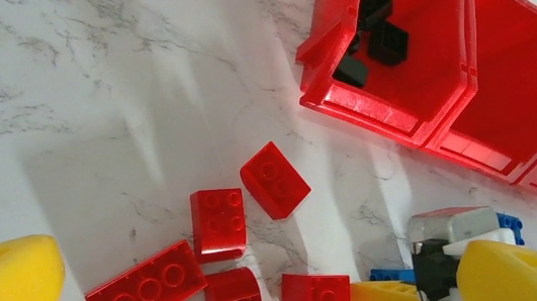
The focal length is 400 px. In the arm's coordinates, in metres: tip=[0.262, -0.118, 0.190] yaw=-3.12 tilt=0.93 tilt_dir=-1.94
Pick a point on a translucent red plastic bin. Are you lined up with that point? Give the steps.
Translucent red plastic bin: at (511, 119)
Going straight down, the gripper lands at: (132, 260)
Error right in the picture ≈ 0.350 m
Error up in the picture ≈ 0.139 m
Picture right, in the arm's axes = (cos(yaw), sin(yaw)) = (cos(-3.12), sin(-3.12)) = (-1.000, -0.022)
Picture up, in the arm's axes = (-sin(yaw), cos(yaw)) = (0.022, -1.000)
Move = error right × picture right + error up × picture up = 0.350 × (-1.000, -0.022) + 0.139 × (0.022, -1.000) = (-0.347, -0.147) m
Target = tip + move = (0.262, -0.118) + (-0.347, -0.147) = (-0.085, -0.265) m
Length of the move = √((-0.347)² + (-0.147)²) = 0.377 m
Lined up (within 0.02 m)? 0.377 ≥ 0.02, so no
